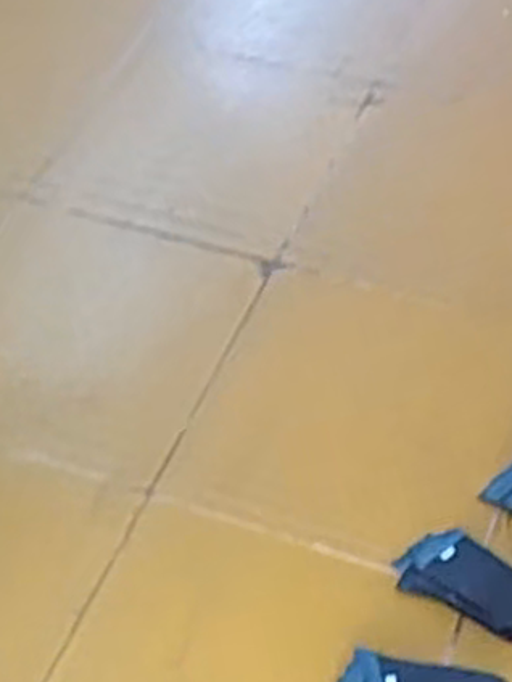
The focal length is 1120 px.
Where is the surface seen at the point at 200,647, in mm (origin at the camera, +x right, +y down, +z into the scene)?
(-31, 166, 596)

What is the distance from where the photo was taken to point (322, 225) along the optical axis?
0.798 meters

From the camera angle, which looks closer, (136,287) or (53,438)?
(53,438)

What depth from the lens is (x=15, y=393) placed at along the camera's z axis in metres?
0.733

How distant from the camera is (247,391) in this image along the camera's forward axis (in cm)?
71.2

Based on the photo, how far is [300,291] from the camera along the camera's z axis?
0.756 meters

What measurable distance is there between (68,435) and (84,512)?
6.1 cm

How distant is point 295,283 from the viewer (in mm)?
762

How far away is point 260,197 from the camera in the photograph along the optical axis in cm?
81.2

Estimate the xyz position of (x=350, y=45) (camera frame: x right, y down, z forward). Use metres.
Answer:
(0.073, -0.221, 0.907)

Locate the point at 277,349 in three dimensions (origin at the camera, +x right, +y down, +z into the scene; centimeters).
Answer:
(1.4, 0.7, 73.0)

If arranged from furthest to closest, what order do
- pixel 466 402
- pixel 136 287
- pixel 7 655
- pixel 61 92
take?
1. pixel 61 92
2. pixel 136 287
3. pixel 466 402
4. pixel 7 655

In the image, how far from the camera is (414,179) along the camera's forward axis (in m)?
0.823

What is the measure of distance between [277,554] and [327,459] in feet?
0.226

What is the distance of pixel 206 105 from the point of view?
86.8cm

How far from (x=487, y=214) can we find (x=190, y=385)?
0.804 feet

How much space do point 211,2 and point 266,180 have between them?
0.223m

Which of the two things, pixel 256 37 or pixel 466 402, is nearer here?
pixel 466 402

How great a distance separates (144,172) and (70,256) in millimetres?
82

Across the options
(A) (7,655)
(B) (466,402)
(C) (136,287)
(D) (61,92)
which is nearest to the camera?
(A) (7,655)

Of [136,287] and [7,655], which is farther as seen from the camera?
[136,287]

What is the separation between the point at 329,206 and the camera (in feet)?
2.661

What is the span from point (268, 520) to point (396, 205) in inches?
10.55
